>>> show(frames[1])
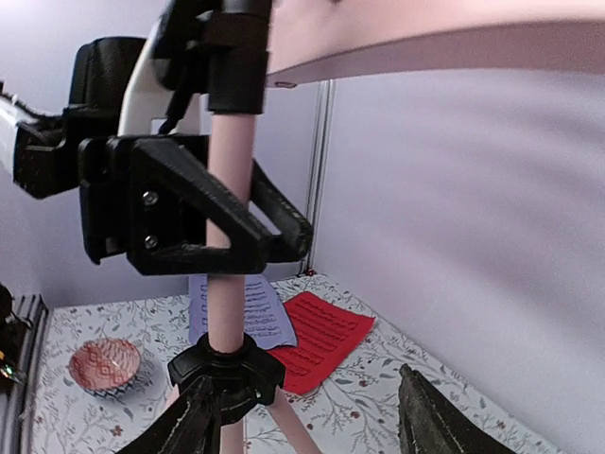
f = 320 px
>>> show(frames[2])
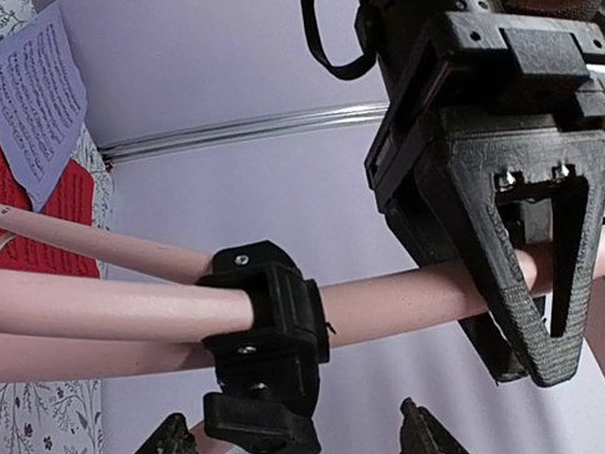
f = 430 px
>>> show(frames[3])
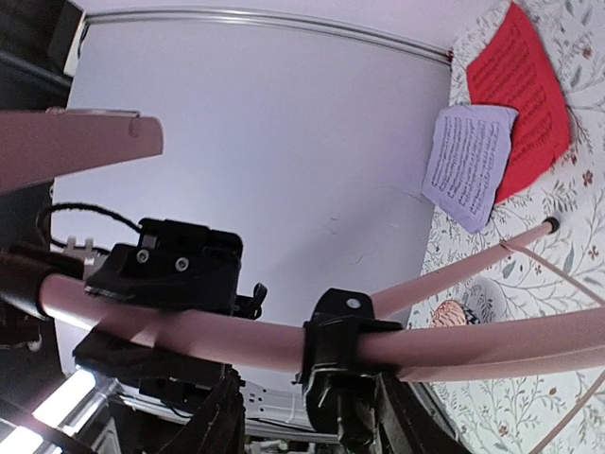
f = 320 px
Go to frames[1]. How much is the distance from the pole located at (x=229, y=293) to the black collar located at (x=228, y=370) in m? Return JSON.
{"estimate_m": 0.040}
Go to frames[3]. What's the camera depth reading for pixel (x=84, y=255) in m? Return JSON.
{"estimate_m": 0.162}
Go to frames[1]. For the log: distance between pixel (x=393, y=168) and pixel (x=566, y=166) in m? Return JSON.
{"estimate_m": 0.358}
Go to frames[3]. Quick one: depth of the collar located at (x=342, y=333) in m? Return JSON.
{"estimate_m": 0.097}
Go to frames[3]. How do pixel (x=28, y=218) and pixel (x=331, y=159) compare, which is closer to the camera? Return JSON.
{"estimate": "pixel (x=331, y=159)"}
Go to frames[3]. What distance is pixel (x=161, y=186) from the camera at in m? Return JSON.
{"estimate_m": 0.692}
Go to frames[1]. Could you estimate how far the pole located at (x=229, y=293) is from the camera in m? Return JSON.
{"estimate_m": 0.143}
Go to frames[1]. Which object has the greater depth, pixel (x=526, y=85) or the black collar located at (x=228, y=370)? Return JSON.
{"estimate": "pixel (x=526, y=85)"}
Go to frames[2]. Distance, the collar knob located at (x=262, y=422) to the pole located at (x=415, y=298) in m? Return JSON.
{"estimate_m": 0.054}
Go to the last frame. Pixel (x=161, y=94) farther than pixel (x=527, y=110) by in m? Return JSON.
{"estimate_m": 0.312}
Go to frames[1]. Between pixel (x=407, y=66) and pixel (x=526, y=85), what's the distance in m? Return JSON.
{"estimate_m": 0.423}
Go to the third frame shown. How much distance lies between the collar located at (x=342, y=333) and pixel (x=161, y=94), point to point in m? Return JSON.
{"estimate_m": 0.750}
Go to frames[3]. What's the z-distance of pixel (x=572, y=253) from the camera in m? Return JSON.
{"estimate_m": 0.261}
